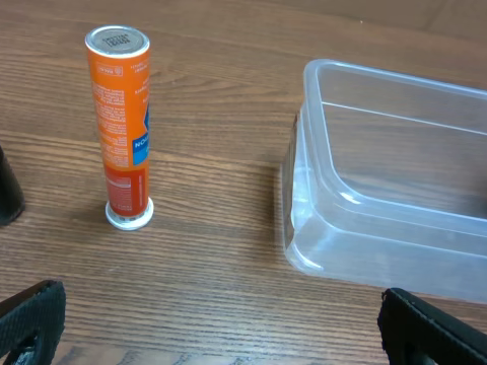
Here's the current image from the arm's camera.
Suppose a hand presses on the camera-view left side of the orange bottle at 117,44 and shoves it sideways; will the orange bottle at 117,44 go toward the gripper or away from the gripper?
toward the gripper
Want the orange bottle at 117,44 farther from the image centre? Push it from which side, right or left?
right
